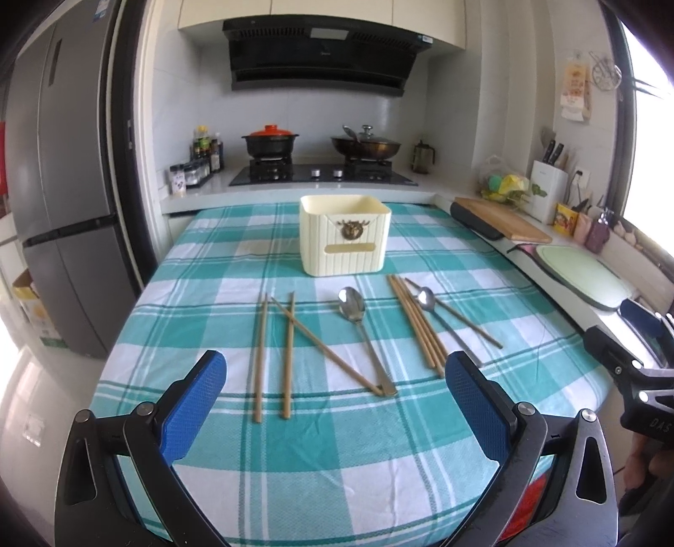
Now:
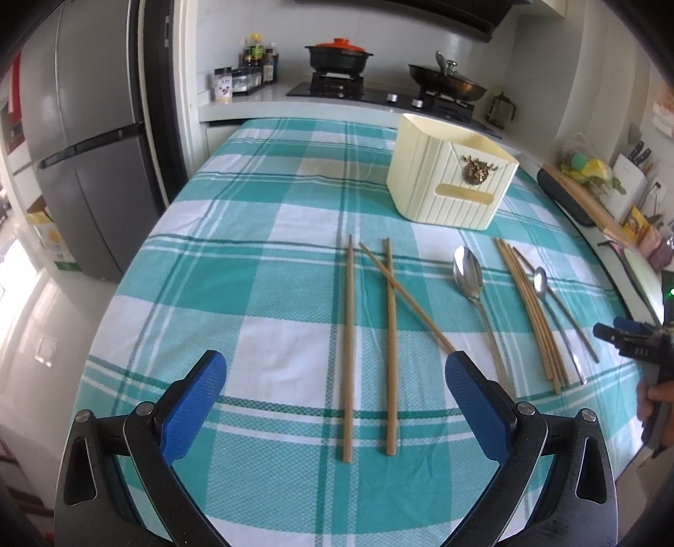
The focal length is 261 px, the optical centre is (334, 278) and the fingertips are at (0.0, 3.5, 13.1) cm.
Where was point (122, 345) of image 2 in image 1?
[124, 371]
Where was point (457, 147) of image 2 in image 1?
[331, 216]
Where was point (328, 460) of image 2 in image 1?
[247, 422]
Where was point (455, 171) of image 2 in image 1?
[335, 234]
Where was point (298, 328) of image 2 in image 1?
[231, 352]
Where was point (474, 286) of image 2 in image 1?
[355, 312]
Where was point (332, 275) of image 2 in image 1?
[253, 320]
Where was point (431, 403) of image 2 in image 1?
[317, 388]
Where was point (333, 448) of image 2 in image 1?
[250, 415]
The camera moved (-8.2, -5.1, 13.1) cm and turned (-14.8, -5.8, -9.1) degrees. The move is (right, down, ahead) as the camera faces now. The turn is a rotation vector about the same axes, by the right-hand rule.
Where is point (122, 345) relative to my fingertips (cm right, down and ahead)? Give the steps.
Same point in image 1: (124, 371)
Lens distortion: too large to triangulate
Depth by eye ≈ 17.4 cm
Right of the camera ≈ -19.4 cm
Down from the camera ≈ 6.1 cm
Offset = (right, down, depth) - fingertips = (-19.4, 6.1, 17.4) - (0.0, 3.5, 13.1) = (-19.4, 2.6, 4.3) cm
Between the fingers? no
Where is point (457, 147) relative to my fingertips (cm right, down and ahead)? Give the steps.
Same point in image 1: (331, 216)
Lens distortion: too large to triangulate
Depth by eye ≈ 24.9 cm
Right of the camera ≈ 14.1 cm
Down from the camera ≈ -15.2 cm
Offset = (right, down, depth) - fingertips = (14.1, -15.2, 24.9) - (0.0, 3.5, 13.1) = (14.1, -18.7, 11.8) cm
Between the fingers? no
